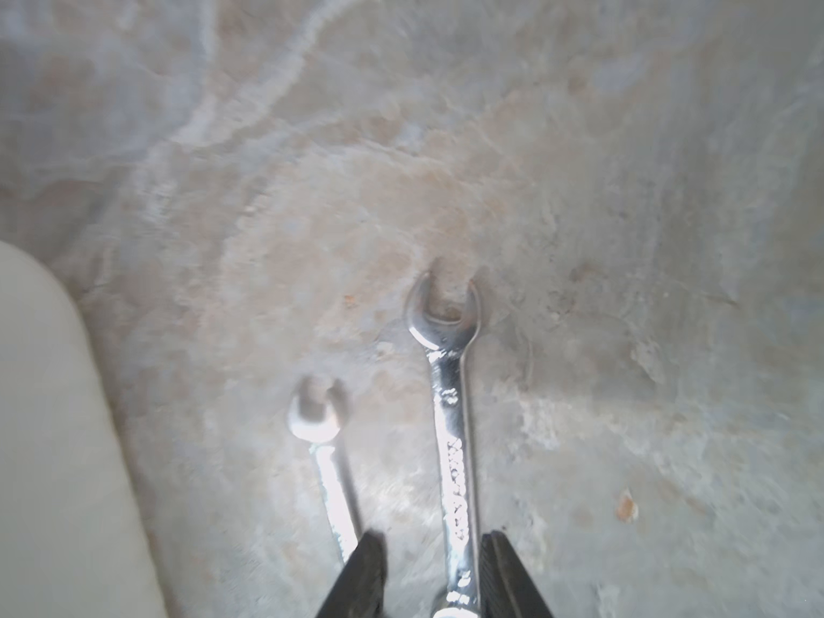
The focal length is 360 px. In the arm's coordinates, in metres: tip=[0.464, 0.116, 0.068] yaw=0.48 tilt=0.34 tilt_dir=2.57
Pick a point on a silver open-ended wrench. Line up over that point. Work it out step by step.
Silver open-ended wrench: at (445, 337)
Spot straight below the gripper: (458, 451)
Error right in the picture ≈ -0.006 m
Error up in the picture ≈ 0.043 m
Picture right, in the arm's axes = (cos(yaw), sin(yaw)) = (cos(0.48), sin(0.48)) = (0.887, 0.462)
Picture up, in the arm's axes = (-sin(yaw), cos(yaw)) = (-0.462, 0.887)
Move = error right * picture right + error up * picture up = -0.006 * (0.887, 0.462) + 0.043 * (-0.462, 0.887) = (-0.025, 0.035) m
Target = tip + move = (0.464, 0.116) + (-0.025, 0.035) = (0.439, 0.151) m
Length of the move = sqrt((-0.025)^2 + 0.035^2) = 0.043 m
Lined up before the move (within 0.02 m)? 0.043 >= 0.02, so no
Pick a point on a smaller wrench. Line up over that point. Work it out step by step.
Smaller wrench: at (316, 419)
Spot straight below the gripper: (458, 451)
Error right in the picture ≈ -0.060 m
Error up in the picture ≈ 0.009 m
Picture right, in the arm's axes = (cos(yaw), sin(yaw)) = (cos(0.48), sin(0.48)) = (0.887, 0.462)
Picture up, in the arm's axes = (-sin(yaw), cos(yaw)) = (-0.462, 0.887)
Move = error right * picture right + error up * picture up = -0.060 * (0.887, 0.462) + 0.009 * (-0.462, 0.887) = (-0.057, -0.020) m
Target = tip + move = (0.464, 0.116) + (-0.057, -0.020) = (0.407, 0.096) m
Length of the move = sqrt((-0.057)^2 + (-0.020)^2) = 0.060 m
Lined up before the move (within 0.02 m)? 0.060 >= 0.02, so no
